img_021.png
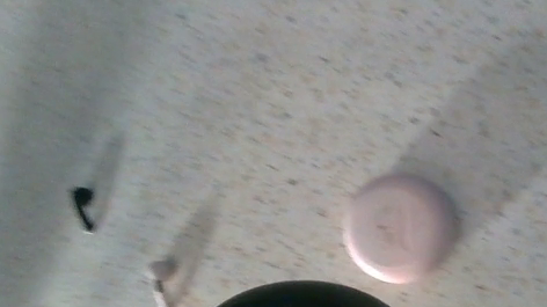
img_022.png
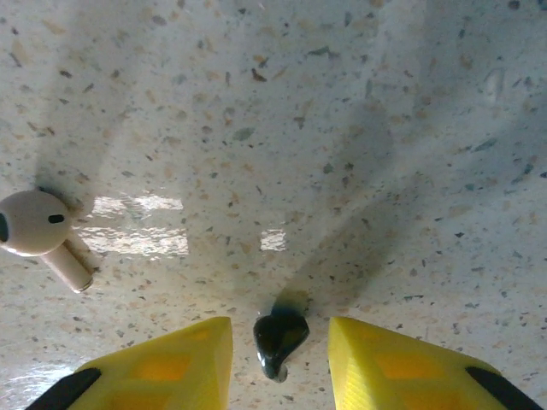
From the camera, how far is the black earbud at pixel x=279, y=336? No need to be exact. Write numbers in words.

ninety-five millimetres

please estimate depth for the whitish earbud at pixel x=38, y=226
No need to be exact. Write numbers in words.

seventy-eight millimetres

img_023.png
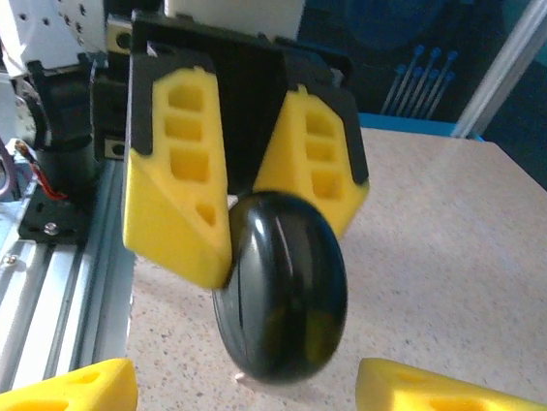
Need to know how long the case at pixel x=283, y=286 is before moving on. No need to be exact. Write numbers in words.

forty-four millimetres

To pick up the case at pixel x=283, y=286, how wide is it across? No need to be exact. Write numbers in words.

thirty millimetres

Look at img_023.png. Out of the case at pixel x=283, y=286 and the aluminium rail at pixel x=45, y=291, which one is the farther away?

the aluminium rail

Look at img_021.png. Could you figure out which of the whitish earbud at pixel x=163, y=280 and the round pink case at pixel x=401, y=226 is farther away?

the whitish earbud

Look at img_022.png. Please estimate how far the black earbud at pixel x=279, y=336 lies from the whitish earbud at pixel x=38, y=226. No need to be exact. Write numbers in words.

sixty-seven millimetres

